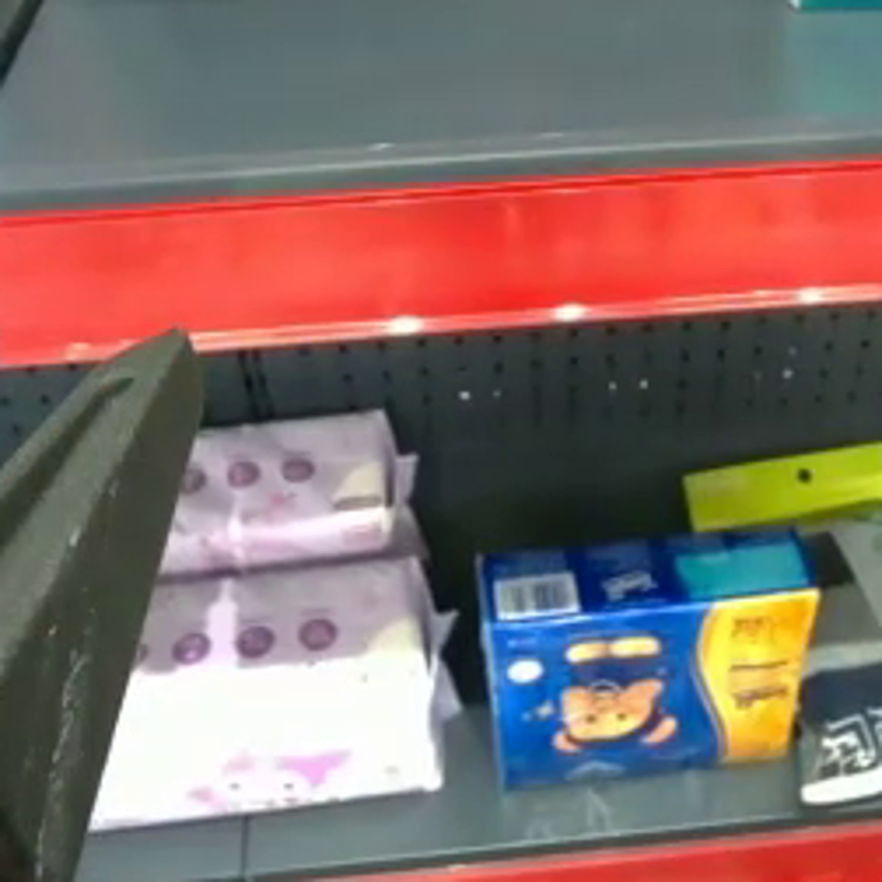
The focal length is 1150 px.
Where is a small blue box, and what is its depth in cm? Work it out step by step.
Position in the image: (645, 663)
Endpoints: (486, 673), (807, 642)
Size in pixels = sqrt((807 - 486)**2 + (673 - 642)**2) = 322 px
True size ~ 15.9 cm
Depth = focal length * true size / size in pixels = 1150 * 15.9 / 322 = 56.8 cm
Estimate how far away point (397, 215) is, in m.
0.312
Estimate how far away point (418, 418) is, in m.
0.764
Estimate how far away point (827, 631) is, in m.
0.662
